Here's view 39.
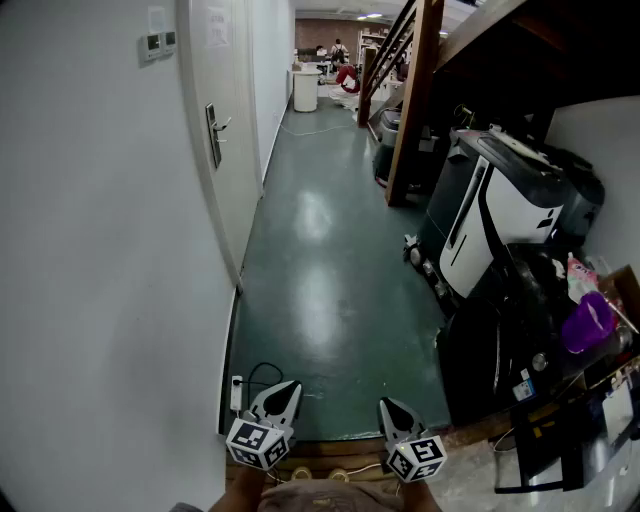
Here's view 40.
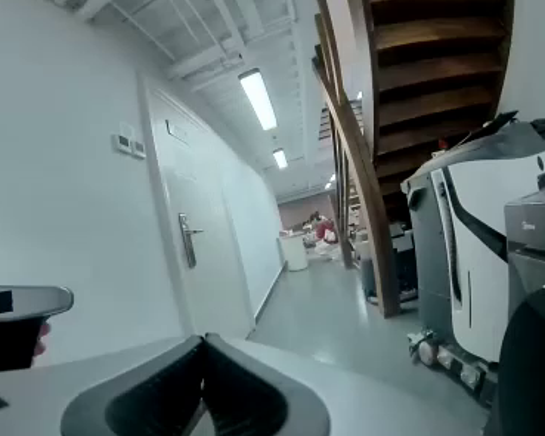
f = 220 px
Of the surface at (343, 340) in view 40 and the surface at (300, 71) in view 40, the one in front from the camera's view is the surface at (343, 340) in view 40.
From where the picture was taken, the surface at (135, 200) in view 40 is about ninety centimetres away.
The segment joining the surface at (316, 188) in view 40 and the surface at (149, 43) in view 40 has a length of three hundred ninety-six centimetres.
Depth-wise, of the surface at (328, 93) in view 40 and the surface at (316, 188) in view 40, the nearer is the surface at (328, 93) in view 40.
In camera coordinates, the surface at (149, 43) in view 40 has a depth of one hundred thirty-eight centimetres.
